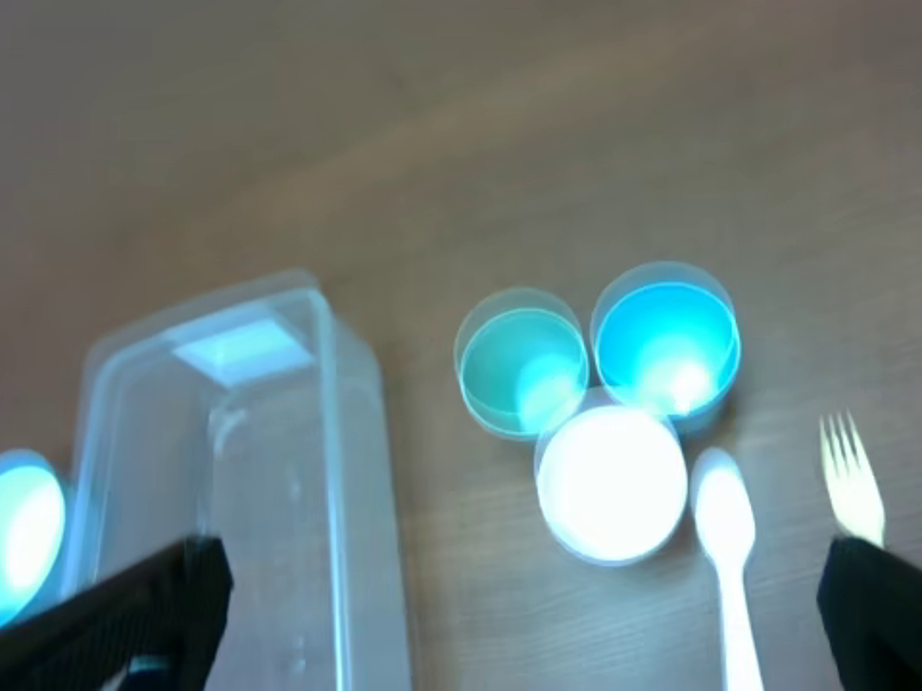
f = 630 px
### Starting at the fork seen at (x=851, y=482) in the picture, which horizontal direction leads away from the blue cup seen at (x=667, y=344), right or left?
Right

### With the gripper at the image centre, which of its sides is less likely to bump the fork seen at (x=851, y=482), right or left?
Left

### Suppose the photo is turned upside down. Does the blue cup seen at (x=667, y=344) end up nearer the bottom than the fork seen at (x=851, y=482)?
Yes

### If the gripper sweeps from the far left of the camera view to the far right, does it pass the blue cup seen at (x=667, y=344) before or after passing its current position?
After

